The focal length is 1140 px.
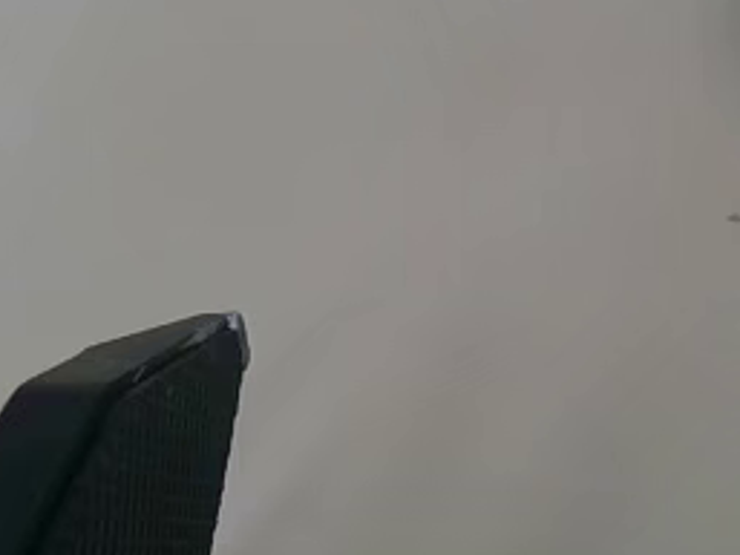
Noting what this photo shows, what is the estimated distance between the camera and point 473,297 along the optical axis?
228mm

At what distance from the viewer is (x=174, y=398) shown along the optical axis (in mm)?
89

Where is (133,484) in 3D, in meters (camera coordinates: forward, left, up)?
(0.080, 0.015, -0.014)

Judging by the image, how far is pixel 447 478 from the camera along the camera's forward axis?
202 millimetres

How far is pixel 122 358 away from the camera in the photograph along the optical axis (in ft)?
0.295

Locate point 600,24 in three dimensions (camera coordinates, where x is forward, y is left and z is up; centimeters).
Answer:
(28.5, -5.9, 6.5)

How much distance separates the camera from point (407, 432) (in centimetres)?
20.8

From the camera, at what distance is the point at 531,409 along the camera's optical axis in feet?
0.693

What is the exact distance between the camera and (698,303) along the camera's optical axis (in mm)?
228

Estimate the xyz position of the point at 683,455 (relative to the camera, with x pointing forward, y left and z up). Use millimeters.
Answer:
(204, -57, -33)

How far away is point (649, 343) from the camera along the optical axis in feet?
0.725

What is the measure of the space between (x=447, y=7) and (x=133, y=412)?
0.224 m

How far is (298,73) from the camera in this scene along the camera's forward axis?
0.270 meters
